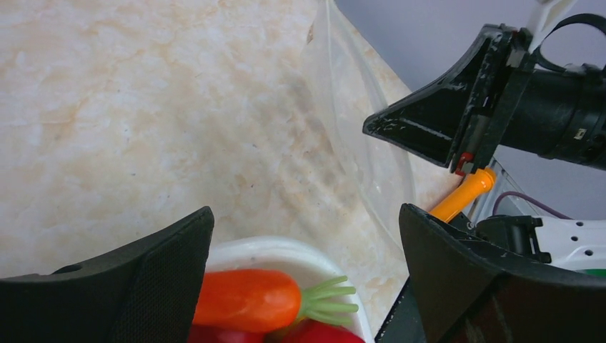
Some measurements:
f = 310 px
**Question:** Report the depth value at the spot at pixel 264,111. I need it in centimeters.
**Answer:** 46.5 cm

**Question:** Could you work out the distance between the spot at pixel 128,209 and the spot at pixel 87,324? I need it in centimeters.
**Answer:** 31.2 cm

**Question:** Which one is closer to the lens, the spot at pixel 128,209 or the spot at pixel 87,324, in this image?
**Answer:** The spot at pixel 87,324

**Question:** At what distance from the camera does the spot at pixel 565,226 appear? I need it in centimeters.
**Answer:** 38.2 cm

